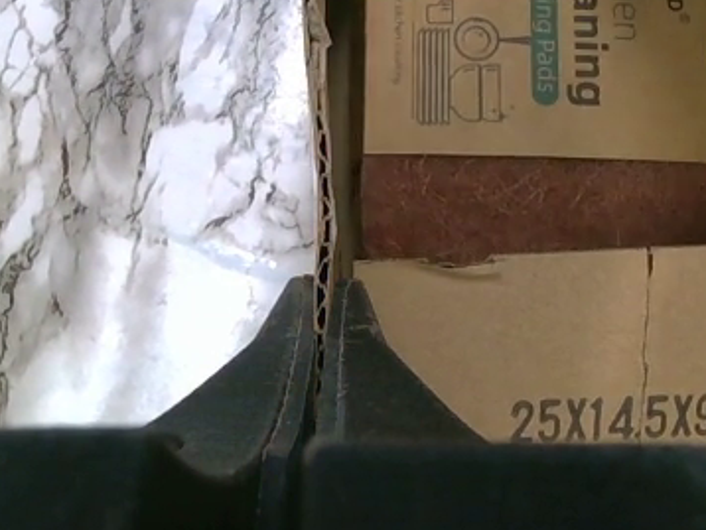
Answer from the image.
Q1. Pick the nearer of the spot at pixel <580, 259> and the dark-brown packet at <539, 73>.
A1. the spot at pixel <580, 259>

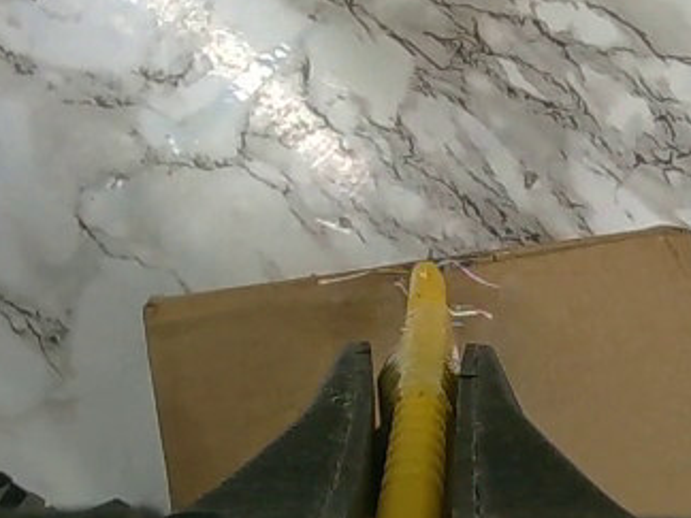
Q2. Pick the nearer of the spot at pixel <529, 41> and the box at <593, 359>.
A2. the box at <593, 359>

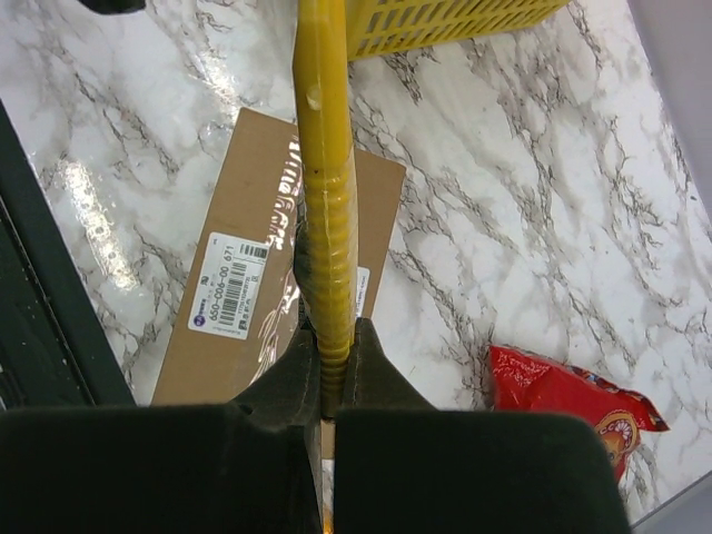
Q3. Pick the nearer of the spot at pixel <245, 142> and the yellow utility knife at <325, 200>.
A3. the yellow utility knife at <325, 200>

